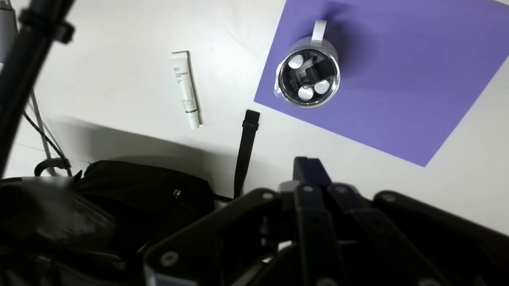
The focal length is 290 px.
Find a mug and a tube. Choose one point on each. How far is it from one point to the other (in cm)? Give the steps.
Mug: at (309, 77), depth: about 39.8 cm
Tube: at (183, 85), depth: about 53.3 cm
Offset across the image: about 20.6 cm
Depth offset = 53.3 - 39.8 = 13.5 cm
Distance = sqrt(offset across the image^2 + depth offset^2) = sqrt(20.6^2 + 13.5^2) = 24.6 cm
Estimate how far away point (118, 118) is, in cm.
62.1
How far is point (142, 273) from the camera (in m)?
0.078
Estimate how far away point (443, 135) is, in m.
0.488
